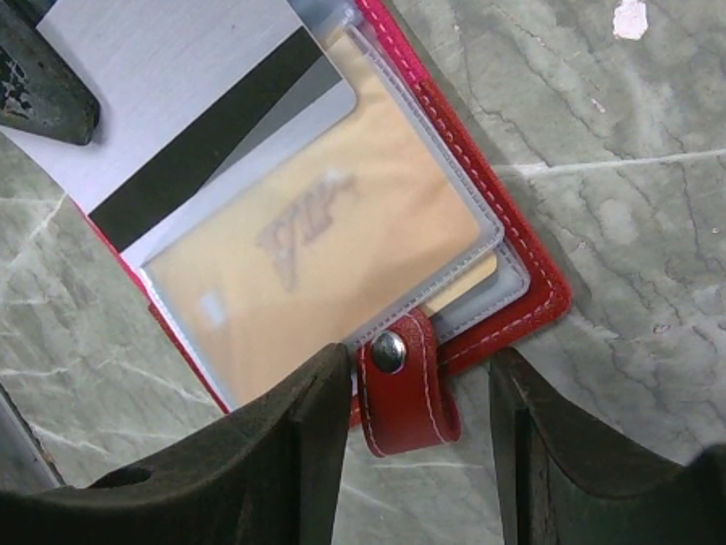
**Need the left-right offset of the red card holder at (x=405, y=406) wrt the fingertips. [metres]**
My estimate is 0.006 meters left.

